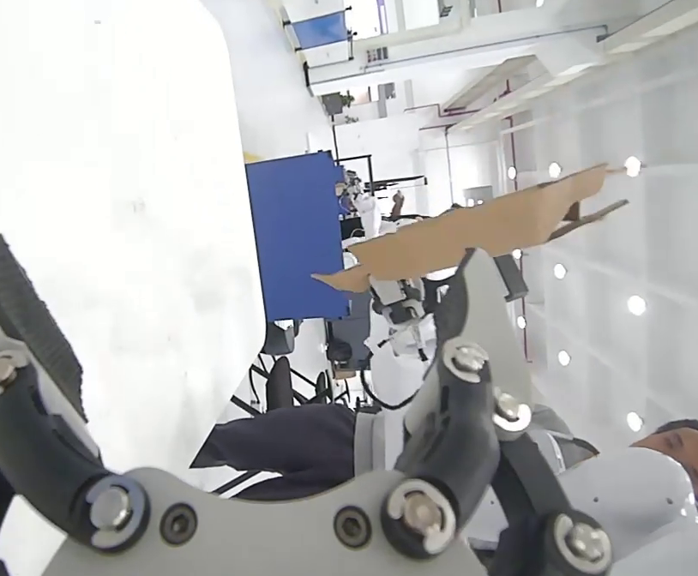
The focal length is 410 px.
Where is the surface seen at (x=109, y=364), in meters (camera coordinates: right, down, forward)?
(-0.188, 0.064, 0.303)

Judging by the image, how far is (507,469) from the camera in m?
0.09

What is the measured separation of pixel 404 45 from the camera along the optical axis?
17.022 ft

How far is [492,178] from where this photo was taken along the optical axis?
686.4 centimetres

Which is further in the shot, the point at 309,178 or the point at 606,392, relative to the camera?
the point at 606,392

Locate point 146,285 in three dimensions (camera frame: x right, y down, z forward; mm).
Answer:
(-192, 0, 368)

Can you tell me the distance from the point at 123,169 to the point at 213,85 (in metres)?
0.34

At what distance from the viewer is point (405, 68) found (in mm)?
5304

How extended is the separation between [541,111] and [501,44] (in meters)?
1.68

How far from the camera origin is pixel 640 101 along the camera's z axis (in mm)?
4645

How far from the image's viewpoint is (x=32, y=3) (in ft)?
0.72

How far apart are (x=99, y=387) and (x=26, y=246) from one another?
0.12 metres

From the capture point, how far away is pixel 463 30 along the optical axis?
489.1 cm

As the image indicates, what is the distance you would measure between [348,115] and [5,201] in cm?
683.8

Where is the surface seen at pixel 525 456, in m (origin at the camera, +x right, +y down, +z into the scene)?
(0.034, 0.033, 0.093)

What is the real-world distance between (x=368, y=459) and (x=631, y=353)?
219.24 inches

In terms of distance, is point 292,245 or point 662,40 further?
point 662,40

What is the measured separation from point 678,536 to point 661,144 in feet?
17.44

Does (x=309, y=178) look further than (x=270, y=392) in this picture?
No

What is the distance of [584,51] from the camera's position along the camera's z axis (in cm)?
468.8

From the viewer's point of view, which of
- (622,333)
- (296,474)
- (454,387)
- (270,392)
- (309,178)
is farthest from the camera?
(622,333)

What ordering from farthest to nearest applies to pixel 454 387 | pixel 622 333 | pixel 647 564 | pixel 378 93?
pixel 378 93 > pixel 622 333 > pixel 647 564 > pixel 454 387

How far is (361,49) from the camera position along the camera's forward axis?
219.32 inches
